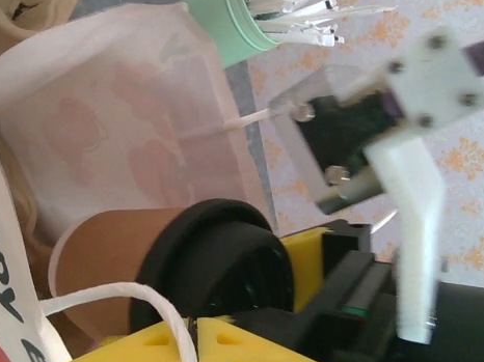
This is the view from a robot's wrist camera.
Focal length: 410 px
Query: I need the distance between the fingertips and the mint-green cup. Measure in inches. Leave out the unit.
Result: 17.4
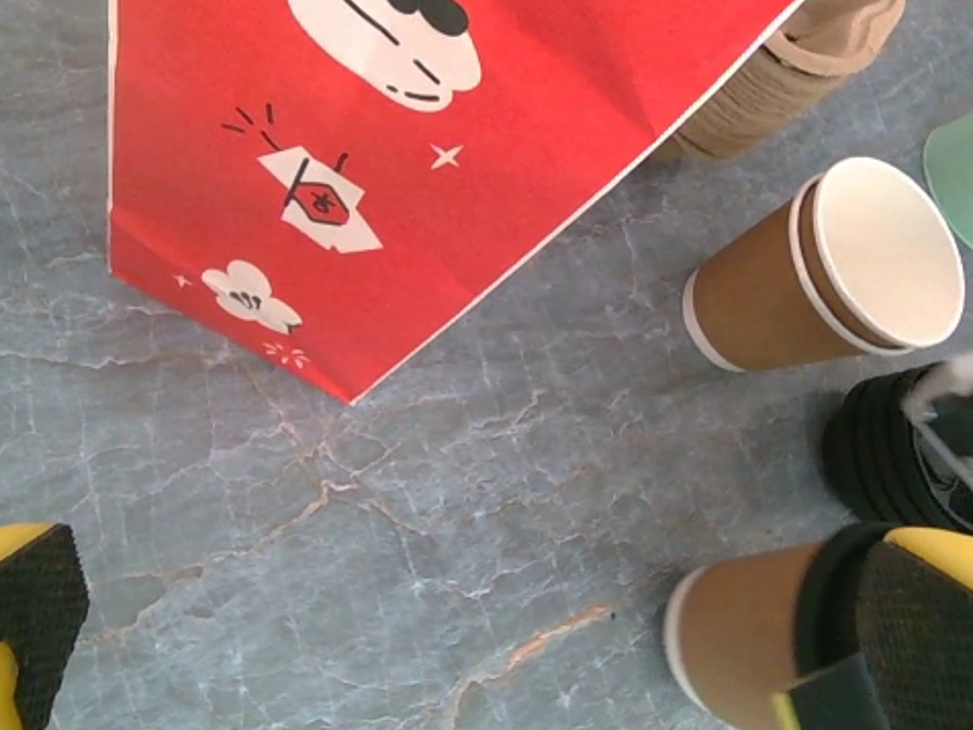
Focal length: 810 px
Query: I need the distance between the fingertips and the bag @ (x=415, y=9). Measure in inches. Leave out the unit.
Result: 3.8
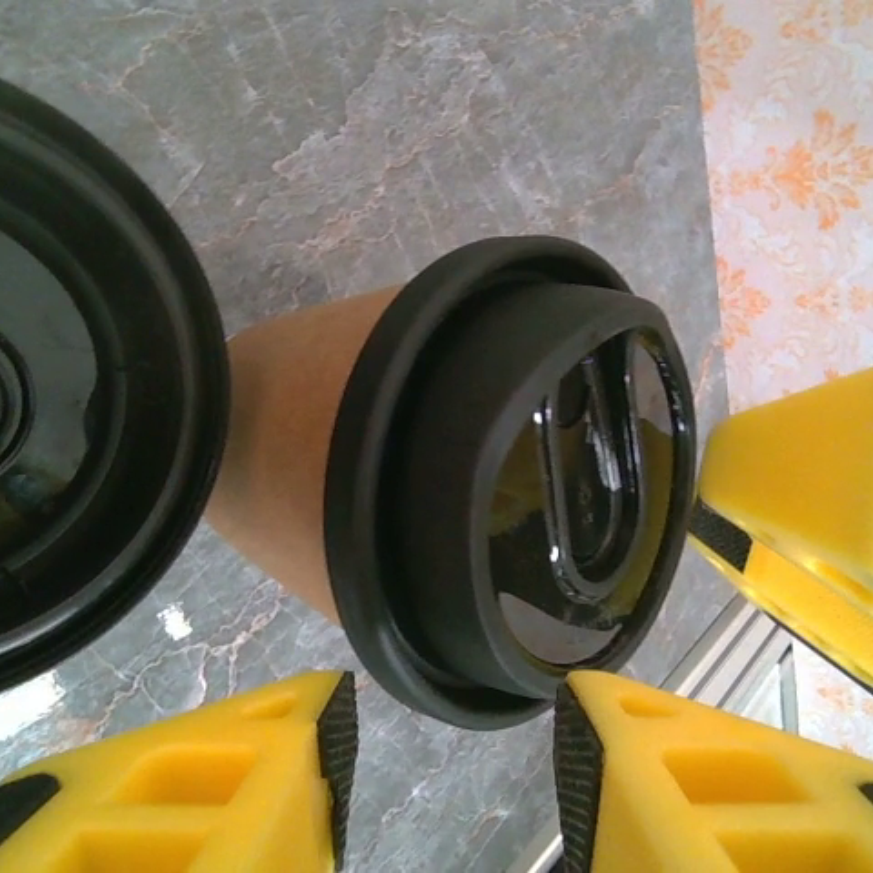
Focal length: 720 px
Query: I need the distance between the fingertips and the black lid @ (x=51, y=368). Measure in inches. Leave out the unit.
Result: 3.5
